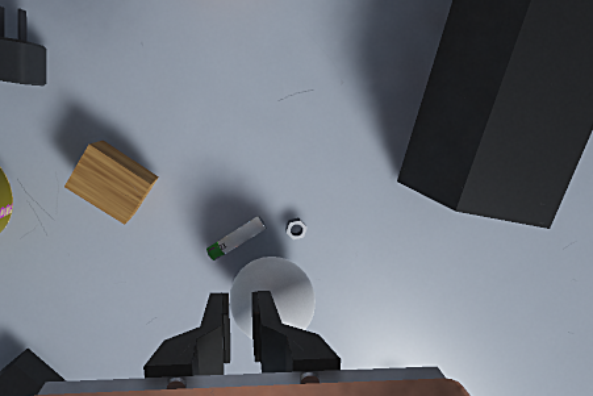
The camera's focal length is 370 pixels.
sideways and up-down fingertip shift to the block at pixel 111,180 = 78 millimetres left, then 32 millimetres up.
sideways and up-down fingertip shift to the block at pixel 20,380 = 161 millimetres left, then 120 millimetres down.
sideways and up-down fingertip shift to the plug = 126 millimetres left, then 104 millimetres up.
